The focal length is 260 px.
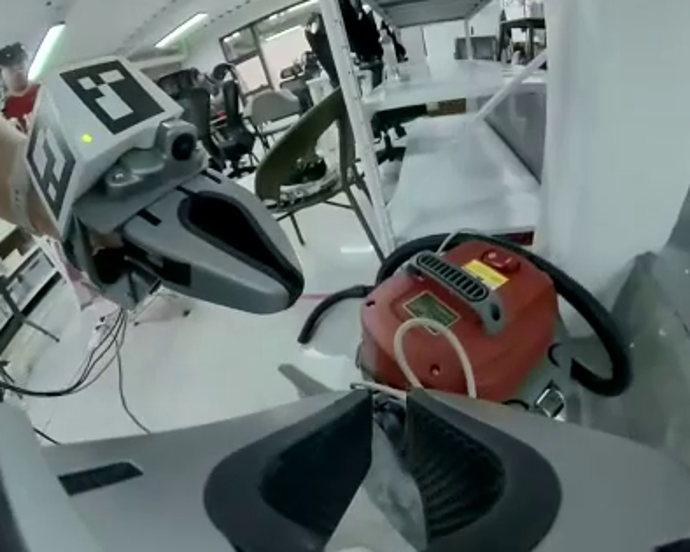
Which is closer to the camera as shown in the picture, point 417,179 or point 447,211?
point 447,211

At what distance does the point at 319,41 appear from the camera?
1164mm

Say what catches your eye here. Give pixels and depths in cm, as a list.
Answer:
- vacuum (457, 318): 29.9 cm

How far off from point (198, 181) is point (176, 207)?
3.7 cm

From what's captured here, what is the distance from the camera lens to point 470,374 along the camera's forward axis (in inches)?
9.30

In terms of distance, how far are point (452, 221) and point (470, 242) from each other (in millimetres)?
481

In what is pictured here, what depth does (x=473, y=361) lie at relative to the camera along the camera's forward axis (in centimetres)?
25.7

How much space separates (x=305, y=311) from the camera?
1020 mm

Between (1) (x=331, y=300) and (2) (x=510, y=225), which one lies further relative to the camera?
(1) (x=331, y=300)

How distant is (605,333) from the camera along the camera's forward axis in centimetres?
30.7

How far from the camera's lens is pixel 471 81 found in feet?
1.875

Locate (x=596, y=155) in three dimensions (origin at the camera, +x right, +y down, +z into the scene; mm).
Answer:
(408, -198, 292)

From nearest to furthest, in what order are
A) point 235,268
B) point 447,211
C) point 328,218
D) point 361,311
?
1. point 235,268
2. point 361,311
3. point 447,211
4. point 328,218

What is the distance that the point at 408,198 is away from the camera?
3.360 feet

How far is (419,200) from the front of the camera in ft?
3.243

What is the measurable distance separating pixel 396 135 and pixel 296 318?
1.400 m

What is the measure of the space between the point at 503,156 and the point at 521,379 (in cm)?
124.3

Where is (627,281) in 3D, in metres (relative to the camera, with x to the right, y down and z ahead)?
(0.632, 0.025, 0.399)
